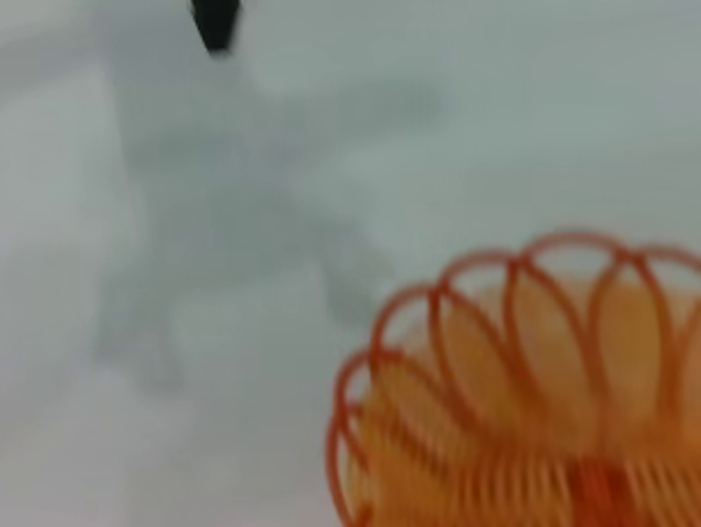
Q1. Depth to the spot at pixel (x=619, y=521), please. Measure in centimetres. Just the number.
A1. 34.7

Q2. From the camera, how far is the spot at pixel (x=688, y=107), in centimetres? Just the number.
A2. 58.8

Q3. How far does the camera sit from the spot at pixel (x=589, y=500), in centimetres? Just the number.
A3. 35.3

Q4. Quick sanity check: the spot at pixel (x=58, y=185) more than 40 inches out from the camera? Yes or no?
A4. no

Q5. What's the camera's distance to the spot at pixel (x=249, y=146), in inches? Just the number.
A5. 23.1

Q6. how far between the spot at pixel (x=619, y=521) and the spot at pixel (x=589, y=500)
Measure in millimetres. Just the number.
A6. 10

